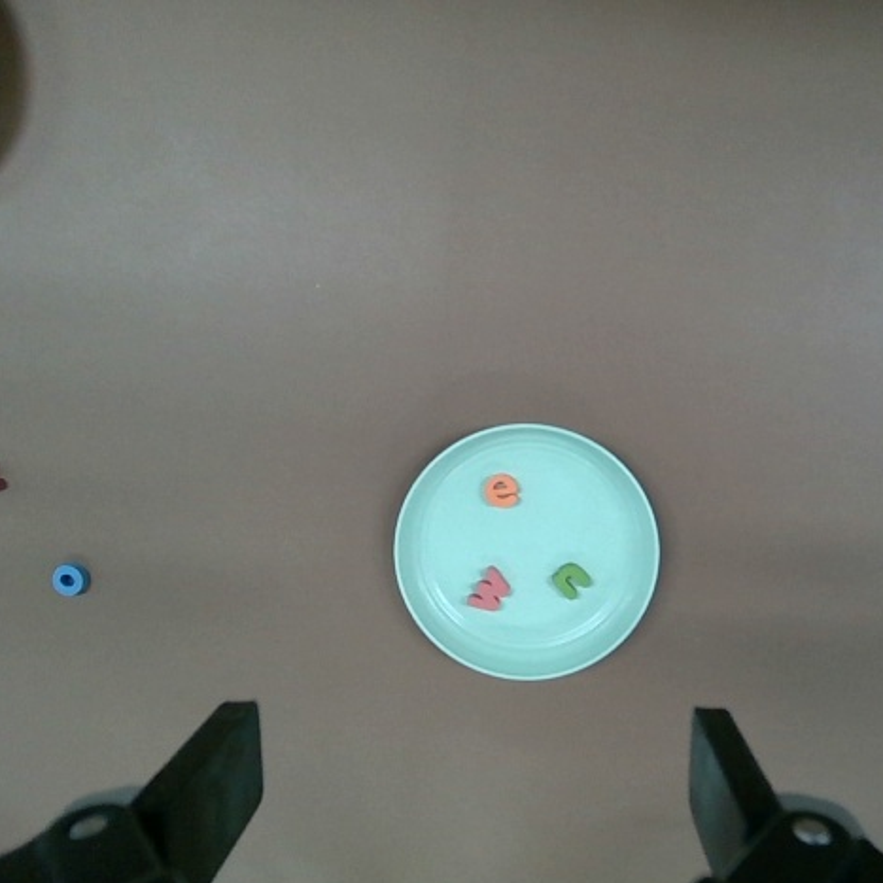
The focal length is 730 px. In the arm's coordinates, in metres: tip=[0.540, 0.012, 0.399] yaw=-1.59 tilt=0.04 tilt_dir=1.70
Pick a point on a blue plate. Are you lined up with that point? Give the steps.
Blue plate: at (583, 520)
Where the gripper would land: (529, 472)
Offset right in the picture: about 0.041 m
Offset up in the picture: about -0.038 m
Picture right, in the arm's axes = (cos(yaw), sin(yaw)) = (cos(-1.59), sin(-1.59)) = (-0.019, -1.000)
Picture up, in the arm's axes = (-sin(yaw), cos(yaw)) = (1.000, -0.019)
Move = offset right * picture right + offset up * picture up = 0.041 * (-0.019, -1.000) + (-0.038) * (1.000, -0.019) = (-0.039, -0.040) m
Goal = tip + move = (0.540, 0.012) + (-0.039, -0.040) = (0.501, -0.028) m
Distance to move = sqrt((-0.039)^2 + (-0.040)^2) = 0.056 m
Lined up (within 0.02 m)? 0.056 >= 0.02, so no
